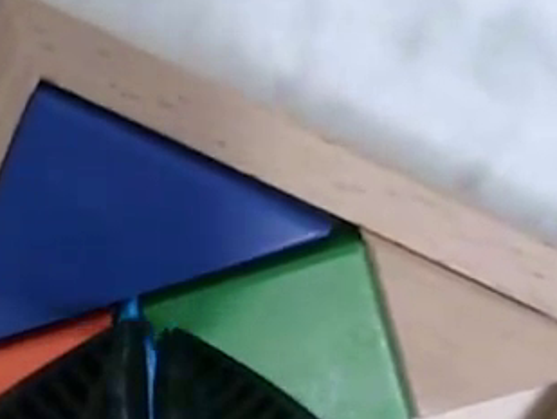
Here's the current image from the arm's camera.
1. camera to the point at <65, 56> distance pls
That's 0.116m.
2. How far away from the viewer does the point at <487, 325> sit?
It's about 0.139m away.
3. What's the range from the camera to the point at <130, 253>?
It's roughly 0.126m from the lens.
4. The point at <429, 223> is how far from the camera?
Close to 0.131m.
